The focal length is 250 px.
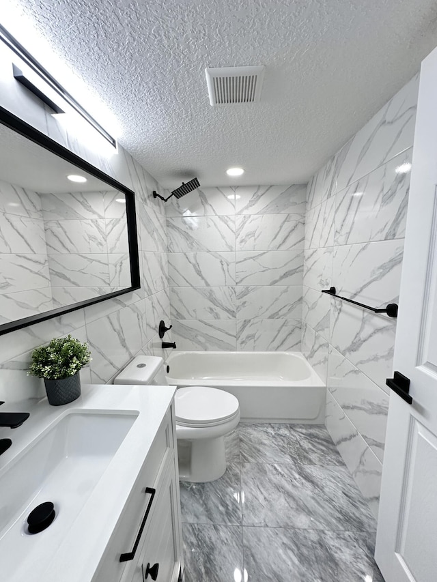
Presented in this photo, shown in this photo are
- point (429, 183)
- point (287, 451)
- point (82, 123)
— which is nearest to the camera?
point (429, 183)

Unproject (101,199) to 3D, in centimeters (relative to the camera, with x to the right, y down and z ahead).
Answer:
(-64, -50, 137)

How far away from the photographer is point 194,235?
2680 mm

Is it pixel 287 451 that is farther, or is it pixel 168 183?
pixel 168 183

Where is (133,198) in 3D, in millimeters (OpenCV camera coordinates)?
(-590, -644, 1734)

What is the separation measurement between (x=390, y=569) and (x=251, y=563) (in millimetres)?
605

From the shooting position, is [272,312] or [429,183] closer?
[429,183]

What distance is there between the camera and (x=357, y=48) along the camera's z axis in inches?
35.8

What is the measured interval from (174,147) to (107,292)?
1.05m

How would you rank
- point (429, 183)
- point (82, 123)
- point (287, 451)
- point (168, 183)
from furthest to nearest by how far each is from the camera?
point (168, 183), point (287, 451), point (82, 123), point (429, 183)

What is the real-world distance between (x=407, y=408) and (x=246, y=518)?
3.72 ft

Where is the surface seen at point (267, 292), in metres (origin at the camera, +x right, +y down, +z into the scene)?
(0.53, 0.01, 2.73)

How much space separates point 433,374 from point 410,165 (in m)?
0.89

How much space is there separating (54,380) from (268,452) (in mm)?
1673

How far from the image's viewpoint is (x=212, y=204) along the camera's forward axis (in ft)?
8.63

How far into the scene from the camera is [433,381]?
79 cm

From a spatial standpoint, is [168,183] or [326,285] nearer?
[326,285]

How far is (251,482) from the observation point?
166 centimetres

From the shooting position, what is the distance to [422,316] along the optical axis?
2.72 feet

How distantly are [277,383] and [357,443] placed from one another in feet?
2.41

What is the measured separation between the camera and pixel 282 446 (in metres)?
1.98

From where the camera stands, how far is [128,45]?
2.84ft

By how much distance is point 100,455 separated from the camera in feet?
2.99
